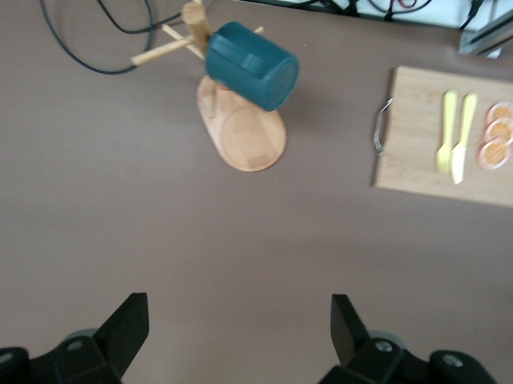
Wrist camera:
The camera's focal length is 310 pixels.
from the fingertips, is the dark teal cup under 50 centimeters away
Yes.
